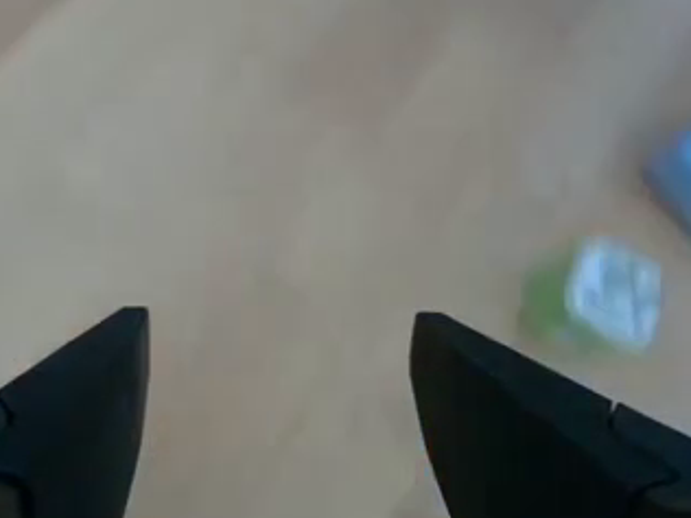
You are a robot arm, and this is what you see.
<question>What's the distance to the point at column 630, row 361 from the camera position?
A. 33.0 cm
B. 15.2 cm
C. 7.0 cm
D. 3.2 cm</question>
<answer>A.</answer>
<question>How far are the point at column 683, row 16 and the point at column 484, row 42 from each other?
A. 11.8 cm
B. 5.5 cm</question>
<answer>A.</answer>
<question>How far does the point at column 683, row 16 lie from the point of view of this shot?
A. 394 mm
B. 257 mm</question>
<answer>A.</answer>
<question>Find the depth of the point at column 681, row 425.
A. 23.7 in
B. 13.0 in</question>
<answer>B.</answer>
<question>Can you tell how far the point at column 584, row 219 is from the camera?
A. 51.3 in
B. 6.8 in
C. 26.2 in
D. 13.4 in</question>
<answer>D.</answer>
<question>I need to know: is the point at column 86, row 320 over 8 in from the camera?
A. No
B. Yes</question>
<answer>B.</answer>
